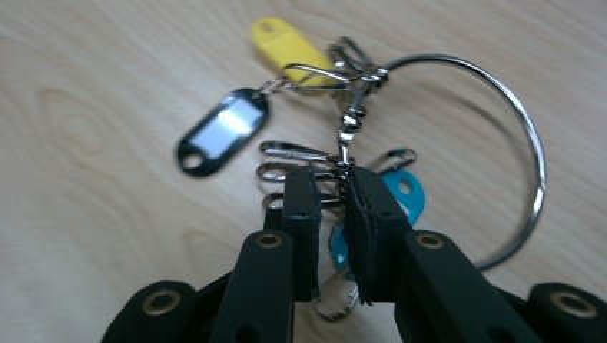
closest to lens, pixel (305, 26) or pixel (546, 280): pixel (546, 280)
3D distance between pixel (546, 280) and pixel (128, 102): 18.5cm
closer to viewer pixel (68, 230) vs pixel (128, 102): pixel (68, 230)
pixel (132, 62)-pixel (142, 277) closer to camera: pixel (142, 277)
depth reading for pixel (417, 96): 14.5cm
